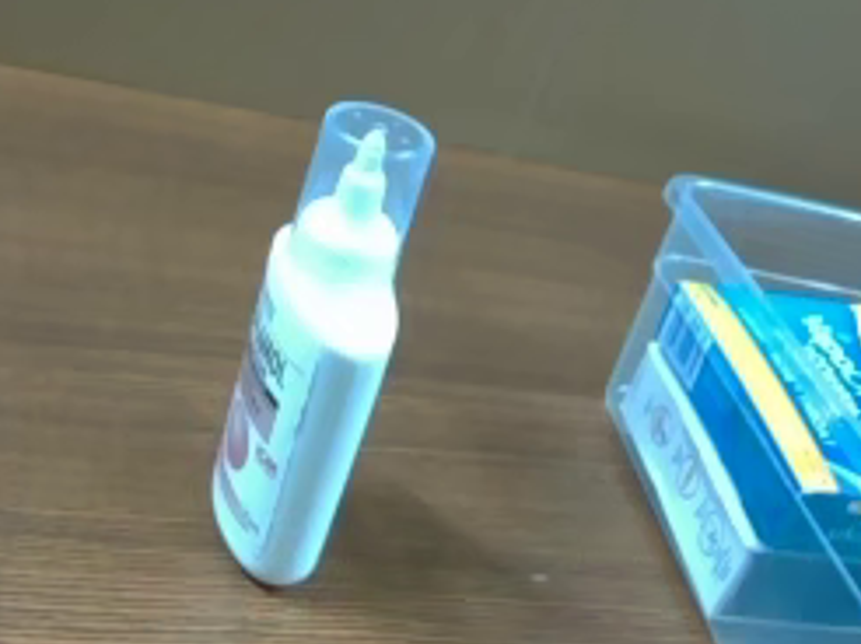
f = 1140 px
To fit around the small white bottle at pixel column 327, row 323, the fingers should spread 3.7 cm.
